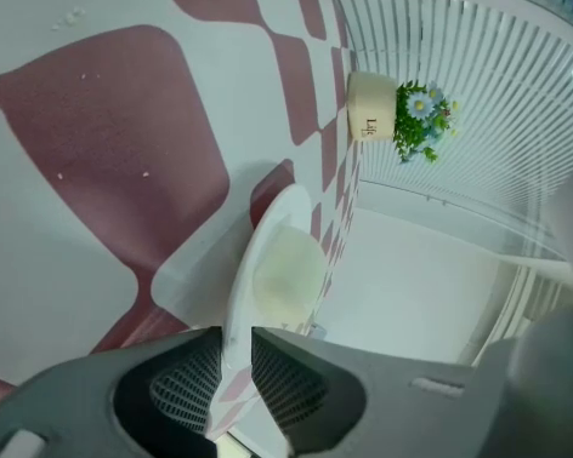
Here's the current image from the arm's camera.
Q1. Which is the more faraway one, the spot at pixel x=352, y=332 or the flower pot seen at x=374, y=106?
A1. the spot at pixel x=352, y=332

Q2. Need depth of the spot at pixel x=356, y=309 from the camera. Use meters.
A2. 2.44 m

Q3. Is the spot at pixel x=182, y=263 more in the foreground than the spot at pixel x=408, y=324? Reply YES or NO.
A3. YES

